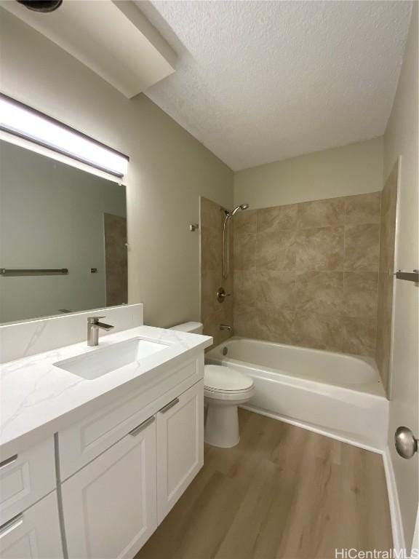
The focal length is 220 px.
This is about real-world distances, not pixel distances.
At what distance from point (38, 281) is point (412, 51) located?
2.03 m

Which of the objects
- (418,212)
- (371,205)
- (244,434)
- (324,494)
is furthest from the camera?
(371,205)

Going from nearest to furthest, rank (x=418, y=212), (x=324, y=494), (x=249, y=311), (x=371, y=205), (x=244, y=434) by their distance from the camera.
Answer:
(x=418, y=212)
(x=324, y=494)
(x=244, y=434)
(x=371, y=205)
(x=249, y=311)

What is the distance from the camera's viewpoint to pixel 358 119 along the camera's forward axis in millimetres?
1742

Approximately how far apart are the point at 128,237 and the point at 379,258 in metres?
2.12

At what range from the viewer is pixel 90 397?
65cm

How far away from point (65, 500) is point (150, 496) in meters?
0.42

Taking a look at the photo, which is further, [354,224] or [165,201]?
[354,224]

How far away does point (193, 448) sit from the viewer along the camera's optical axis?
117 cm

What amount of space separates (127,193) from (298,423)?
2103 millimetres

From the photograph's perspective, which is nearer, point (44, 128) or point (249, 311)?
point (44, 128)

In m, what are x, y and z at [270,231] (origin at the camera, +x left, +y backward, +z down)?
(-0.68, -2.49, -0.53)

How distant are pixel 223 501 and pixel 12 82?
220 cm

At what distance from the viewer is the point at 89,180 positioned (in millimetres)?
1253

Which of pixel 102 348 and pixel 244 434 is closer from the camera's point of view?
pixel 102 348

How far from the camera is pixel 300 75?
1.34m

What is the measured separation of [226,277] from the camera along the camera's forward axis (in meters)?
2.59

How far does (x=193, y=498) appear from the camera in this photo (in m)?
1.21

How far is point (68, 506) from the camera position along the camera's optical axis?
625mm

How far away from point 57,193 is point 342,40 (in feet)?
5.34

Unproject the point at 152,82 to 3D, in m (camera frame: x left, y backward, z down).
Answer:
(0.33, -1.29, -1.13)

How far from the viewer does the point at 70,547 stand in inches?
25.1

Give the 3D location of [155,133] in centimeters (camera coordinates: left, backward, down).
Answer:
(39, -163, -106)
